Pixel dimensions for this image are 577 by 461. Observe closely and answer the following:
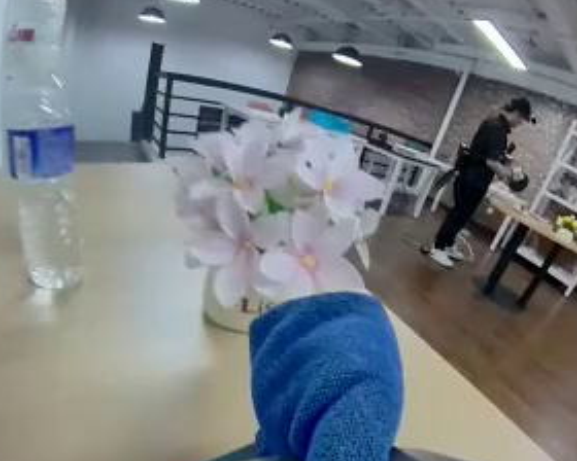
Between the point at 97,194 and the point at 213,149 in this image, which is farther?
the point at 97,194

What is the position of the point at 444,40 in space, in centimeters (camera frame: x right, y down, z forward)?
(252.3, -342.4, 477.0)

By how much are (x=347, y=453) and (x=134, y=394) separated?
0.669 ft

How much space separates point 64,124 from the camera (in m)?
0.261

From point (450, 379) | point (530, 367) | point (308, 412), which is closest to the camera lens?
point (308, 412)

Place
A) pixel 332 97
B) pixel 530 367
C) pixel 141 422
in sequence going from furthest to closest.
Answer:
pixel 332 97 > pixel 530 367 > pixel 141 422

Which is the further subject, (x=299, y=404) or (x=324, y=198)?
(x=324, y=198)

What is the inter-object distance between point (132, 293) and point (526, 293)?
10.089 ft

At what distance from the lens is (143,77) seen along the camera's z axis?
15.978 feet

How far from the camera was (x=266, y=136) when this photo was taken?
0.787ft

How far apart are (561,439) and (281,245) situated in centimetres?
195.5

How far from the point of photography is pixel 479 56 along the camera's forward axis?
4.359 m

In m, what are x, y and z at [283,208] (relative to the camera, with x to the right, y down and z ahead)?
(-0.004, -0.015, 0.221)

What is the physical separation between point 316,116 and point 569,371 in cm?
337.7

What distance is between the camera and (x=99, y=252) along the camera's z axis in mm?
381

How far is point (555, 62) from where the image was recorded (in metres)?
3.319

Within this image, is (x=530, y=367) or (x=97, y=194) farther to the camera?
(x=530, y=367)

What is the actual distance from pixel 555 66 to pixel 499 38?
1.349 m

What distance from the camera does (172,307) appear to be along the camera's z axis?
317mm

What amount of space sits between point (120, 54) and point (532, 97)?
618.5 cm

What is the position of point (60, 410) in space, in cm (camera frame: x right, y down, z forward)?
(-17.6, 12.3, 18.5)

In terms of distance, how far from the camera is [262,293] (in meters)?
0.202

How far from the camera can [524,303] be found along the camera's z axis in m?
2.280
